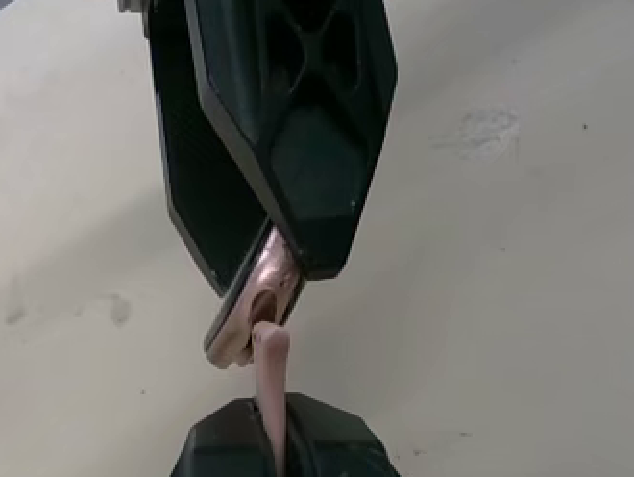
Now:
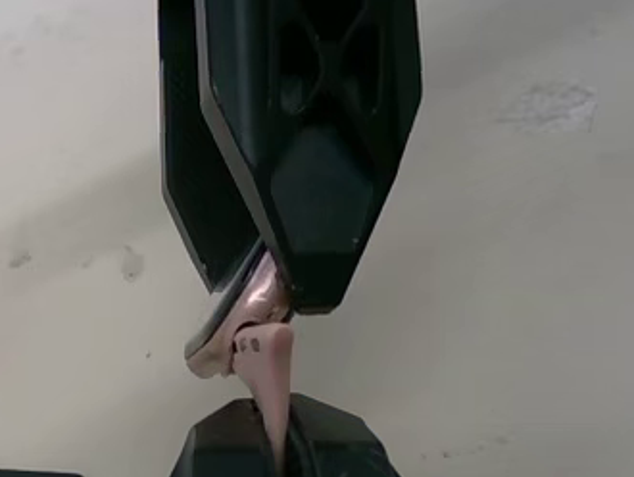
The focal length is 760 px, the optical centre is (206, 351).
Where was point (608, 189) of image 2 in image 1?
[537, 201]
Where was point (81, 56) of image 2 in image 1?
[54, 123]
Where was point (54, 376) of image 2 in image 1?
[57, 420]
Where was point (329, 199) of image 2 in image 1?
moved
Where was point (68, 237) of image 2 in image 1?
[57, 292]
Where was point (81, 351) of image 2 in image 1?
[80, 395]
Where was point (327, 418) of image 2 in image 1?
on the gripper
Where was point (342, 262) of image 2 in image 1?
moved
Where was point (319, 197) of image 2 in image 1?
moved
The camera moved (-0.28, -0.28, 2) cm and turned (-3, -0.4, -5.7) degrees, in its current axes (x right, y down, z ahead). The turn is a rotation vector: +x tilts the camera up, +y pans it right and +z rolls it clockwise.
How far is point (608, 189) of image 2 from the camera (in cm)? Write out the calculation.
Match in image 1: (537, 201)
Lens distortion: small
With the camera's turn undone = (537, 201) rotated by (3, 0.4, 5.7) degrees = (562, 193)
Shift in x = 562 - 608 = -46 px
Pixels from centre = 562 - 206 = 356 px
Depth = (focal length * move right - pixels from centre * move ahead) / shift = (760 * (-0.28) - 356 * 2) / (-46) = (-212.8 - 712) / (-46) = -924.8 / (-46) = 20.1 cm
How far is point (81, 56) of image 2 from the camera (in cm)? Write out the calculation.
Match in image 1: (54, 123)
Lens distortion: small
With the camera's turn undone = (54, 123) rotated by (3, 0.4, 5.7) degrees = (83, 65)
Shift in y = 65 - 56 = 9 px, too small to triangulate
Depth by eye: about 38.2 cm
